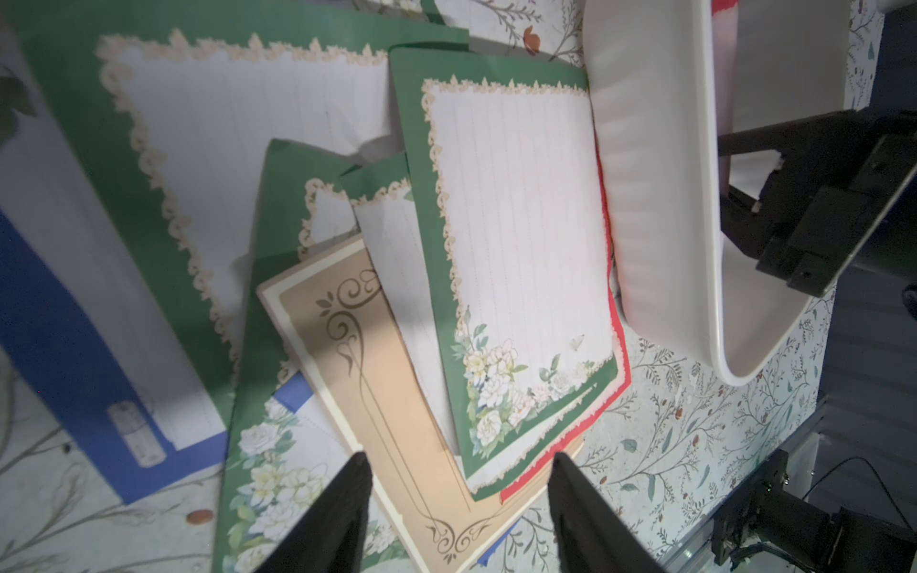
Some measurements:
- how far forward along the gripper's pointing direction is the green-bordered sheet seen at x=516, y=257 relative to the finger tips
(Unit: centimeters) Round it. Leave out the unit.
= 7
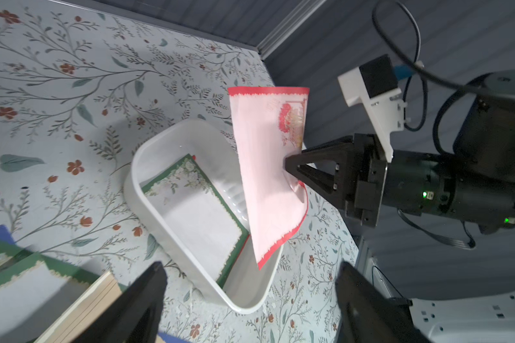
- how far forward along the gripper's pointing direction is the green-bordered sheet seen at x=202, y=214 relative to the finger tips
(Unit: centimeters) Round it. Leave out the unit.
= 20
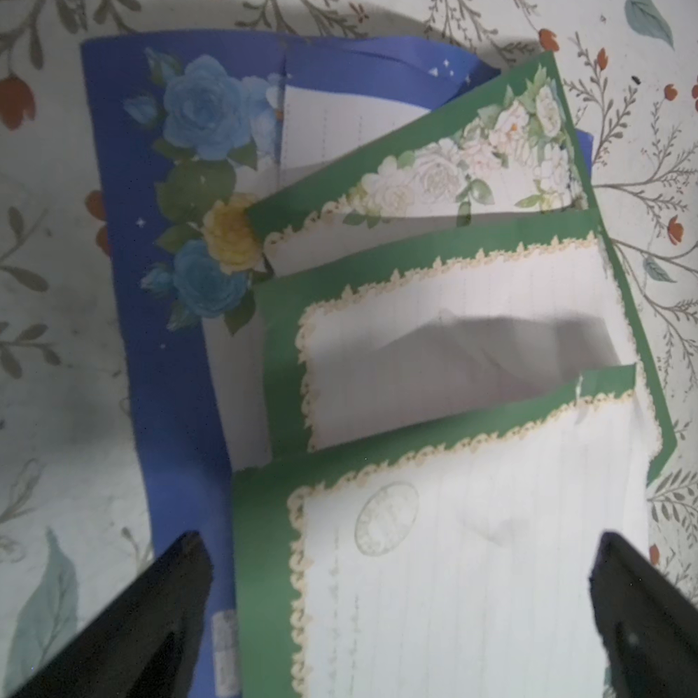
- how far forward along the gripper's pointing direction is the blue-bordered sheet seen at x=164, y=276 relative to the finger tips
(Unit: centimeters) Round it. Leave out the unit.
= 4
